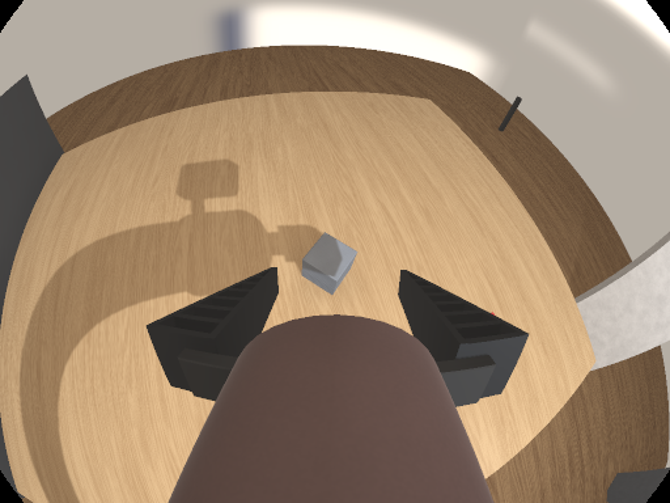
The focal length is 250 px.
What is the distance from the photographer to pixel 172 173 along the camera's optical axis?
1.006 feet

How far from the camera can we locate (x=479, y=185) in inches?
15.16

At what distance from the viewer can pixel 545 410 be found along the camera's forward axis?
194mm

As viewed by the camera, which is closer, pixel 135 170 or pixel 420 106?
pixel 135 170

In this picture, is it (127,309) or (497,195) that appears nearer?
(127,309)

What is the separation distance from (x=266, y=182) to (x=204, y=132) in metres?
0.188

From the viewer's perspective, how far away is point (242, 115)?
0.400 m

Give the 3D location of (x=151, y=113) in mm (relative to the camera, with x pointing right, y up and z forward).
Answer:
(-1787, 1342, 1687)

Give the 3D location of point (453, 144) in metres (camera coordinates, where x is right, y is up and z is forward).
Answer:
(0.246, 0.221, 0.443)

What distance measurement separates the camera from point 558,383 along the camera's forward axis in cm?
21.3

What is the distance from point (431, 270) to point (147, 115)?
2.715 m

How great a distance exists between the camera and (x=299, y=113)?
420 millimetres

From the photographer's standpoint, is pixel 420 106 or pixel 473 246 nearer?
pixel 473 246

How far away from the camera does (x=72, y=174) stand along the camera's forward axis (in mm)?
285

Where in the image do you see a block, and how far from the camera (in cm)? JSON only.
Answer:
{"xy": [327, 262], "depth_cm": 22.4}

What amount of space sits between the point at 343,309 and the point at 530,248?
338mm

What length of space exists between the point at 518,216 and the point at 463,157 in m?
0.157

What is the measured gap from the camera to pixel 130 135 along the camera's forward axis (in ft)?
1.155
